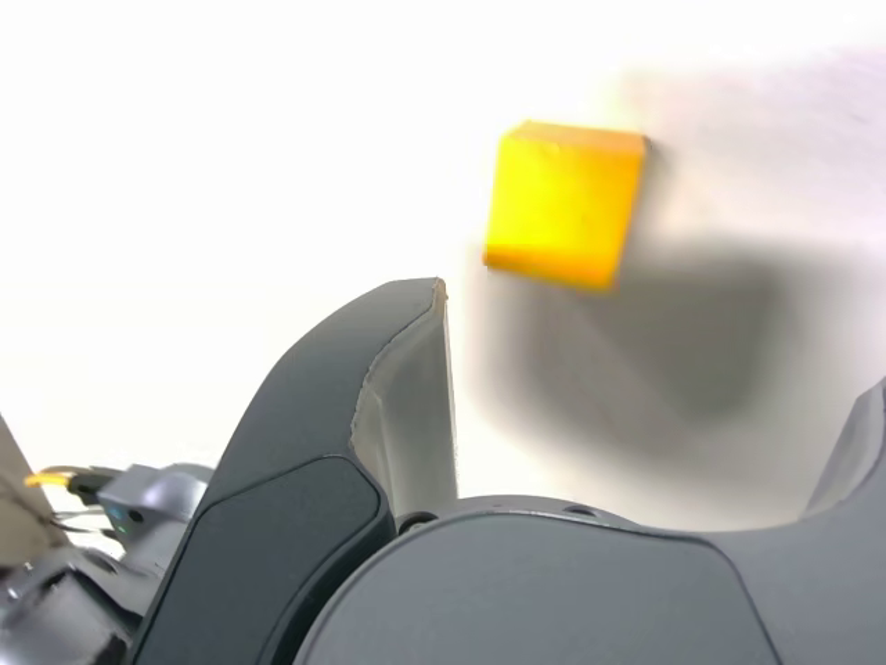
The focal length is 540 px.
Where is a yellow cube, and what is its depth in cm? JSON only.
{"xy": [568, 180], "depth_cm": 14.9}
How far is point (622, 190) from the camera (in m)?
0.146
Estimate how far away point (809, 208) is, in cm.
16.8
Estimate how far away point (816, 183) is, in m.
0.165
